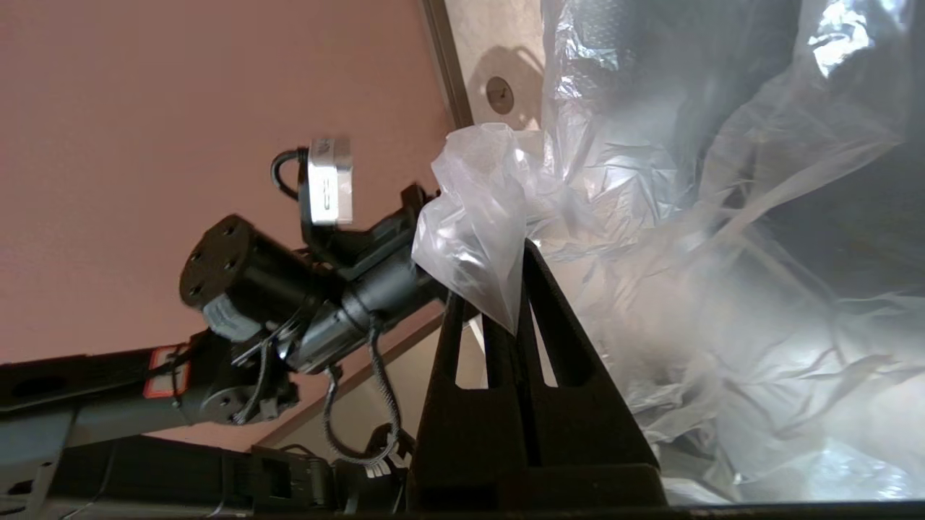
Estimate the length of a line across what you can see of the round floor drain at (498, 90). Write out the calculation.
Actual size ≈ 5.6 cm
Edge pixels: (495, 77), (504, 113)
Size in pixels = √((504 − 495)² + (113 − 77)²) = 37 px
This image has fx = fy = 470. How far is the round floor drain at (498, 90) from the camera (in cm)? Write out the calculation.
Distance = focal length × actual size ÷ size in pixels = 470 × 5.6 ÷ 37 = 71.1 cm
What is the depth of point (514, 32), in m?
0.642
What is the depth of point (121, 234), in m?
0.562
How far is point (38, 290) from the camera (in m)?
0.533
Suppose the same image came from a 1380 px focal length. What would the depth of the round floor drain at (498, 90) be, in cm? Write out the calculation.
Distance = focal length × actual size ÷ size in pixels = 1380 × 5.6 ÷ 37 = 208.9 cm
